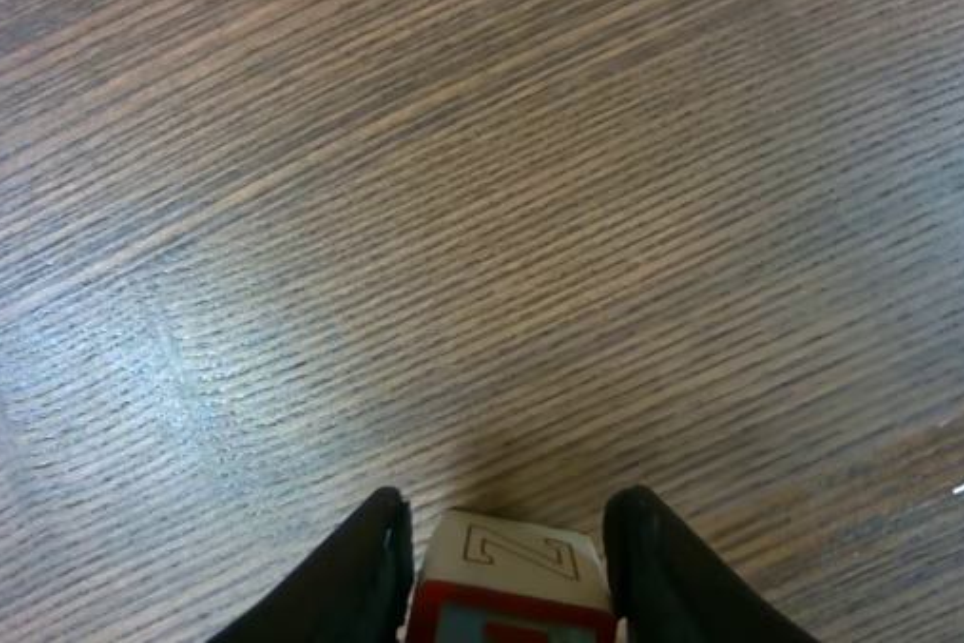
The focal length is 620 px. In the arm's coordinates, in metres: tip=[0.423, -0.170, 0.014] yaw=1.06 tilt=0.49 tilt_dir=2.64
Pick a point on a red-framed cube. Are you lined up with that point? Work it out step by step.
Red-framed cube: pixel (512, 577)
Where the gripper would land: (513, 520)
Gap right in the picture ≈ 0.000 m
Gap up in the picture ≈ -0.004 m
Picture right, in the arm's axes = (cos(yaw), sin(yaw)) = (cos(1.06), sin(1.06)) = (0.489, 0.872)
Picture up, in the arm's axes = (-sin(yaw), cos(yaw)) = (-0.872, 0.489)
Move = gap right * picture right + gap up * picture up = 0.000 * (0.489, 0.872) + (-0.004) * (-0.872, 0.489) = (0.003, -0.002) m
Goal = tip + move = (0.423, -0.170) + (0.003, -0.002) = (0.426, -0.172) m
Distance to move = sqrt(0.003^2 + (-0.002)^2) = 0.004 m
Lined up (within 0.02 m)? 0.004 < 0.02, so yes
